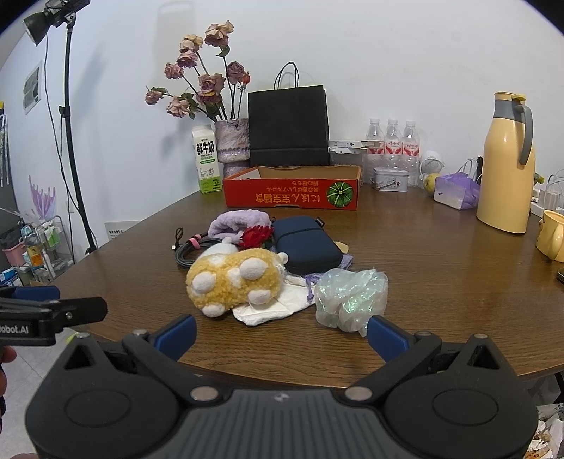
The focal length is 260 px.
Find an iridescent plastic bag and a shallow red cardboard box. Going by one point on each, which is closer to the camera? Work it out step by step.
Iridescent plastic bag: at (347, 298), depth ≈ 20.9 cm
Shallow red cardboard box: at (308, 187), depth ≈ 56.2 cm
Depths: 20.9 < 56.2
Closer to the camera: iridescent plastic bag
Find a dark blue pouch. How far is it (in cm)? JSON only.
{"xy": [310, 249], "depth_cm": 30.4}
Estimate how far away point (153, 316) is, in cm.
27.0
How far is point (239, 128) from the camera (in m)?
0.77
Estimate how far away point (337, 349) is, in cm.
21.6
